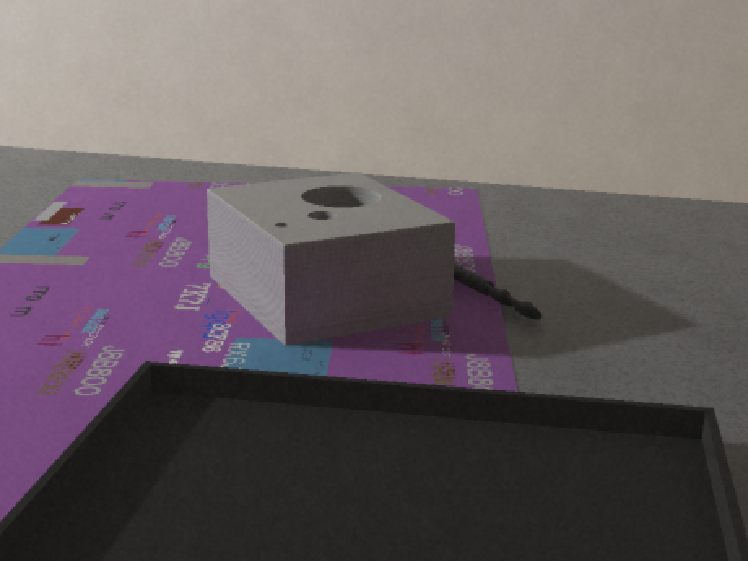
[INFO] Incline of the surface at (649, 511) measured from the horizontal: 0°
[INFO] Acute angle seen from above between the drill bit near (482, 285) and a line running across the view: 60°
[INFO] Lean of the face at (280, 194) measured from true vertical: 90°
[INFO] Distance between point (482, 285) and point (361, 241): 11 cm
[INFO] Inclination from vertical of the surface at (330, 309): 0°
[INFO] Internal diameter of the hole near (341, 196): 5 cm
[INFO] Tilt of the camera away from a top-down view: 70°
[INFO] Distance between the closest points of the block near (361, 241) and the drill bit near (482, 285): 3 cm
